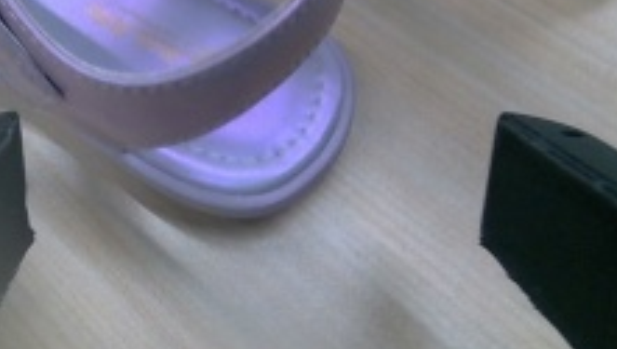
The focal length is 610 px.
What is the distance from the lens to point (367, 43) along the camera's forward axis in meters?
0.164

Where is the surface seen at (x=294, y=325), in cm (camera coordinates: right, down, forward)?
(-0.4, 3.2, 13.5)

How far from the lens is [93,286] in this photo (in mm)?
132

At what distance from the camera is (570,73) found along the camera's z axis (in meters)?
0.167

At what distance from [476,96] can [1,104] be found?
12.1cm

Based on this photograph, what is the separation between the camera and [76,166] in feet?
0.462

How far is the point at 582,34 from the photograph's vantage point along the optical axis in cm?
17.2

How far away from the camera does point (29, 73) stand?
0.098 meters

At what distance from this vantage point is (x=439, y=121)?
0.158 m

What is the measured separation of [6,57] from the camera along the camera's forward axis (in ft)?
0.315

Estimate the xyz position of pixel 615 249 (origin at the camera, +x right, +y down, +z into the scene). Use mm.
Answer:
(35, 8, 80)

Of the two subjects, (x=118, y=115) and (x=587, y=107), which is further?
(x=587, y=107)

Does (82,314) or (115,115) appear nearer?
(115,115)

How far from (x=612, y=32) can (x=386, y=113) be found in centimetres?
6.7

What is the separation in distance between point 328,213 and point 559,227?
0.064 m

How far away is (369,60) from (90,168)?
77mm

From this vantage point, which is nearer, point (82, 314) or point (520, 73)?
point (82, 314)
